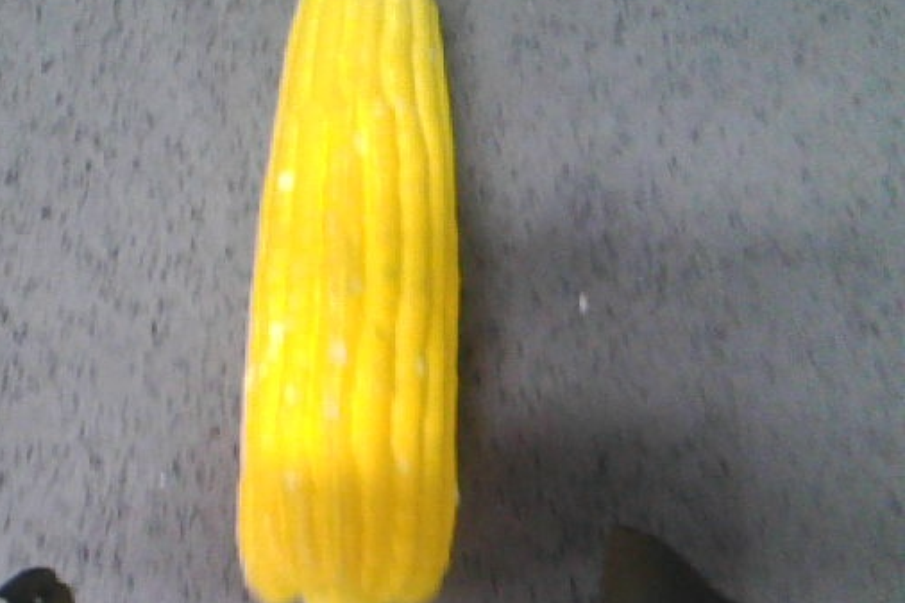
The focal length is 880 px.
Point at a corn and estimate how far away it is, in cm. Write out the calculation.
Position in the image: (346, 494)
Opposite edges: (251, 305), (456, 307)
Span in pixels = √((456 − 251)² + (307 − 305)²) = 205 px
True span ≈ 4.8 cm
Distance from the camera = focal length × true span / span in pixels = 880 × 4.8 / 205 = 20.6 cm
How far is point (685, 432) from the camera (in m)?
0.237
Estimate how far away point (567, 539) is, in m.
0.232
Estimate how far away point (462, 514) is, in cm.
23.3
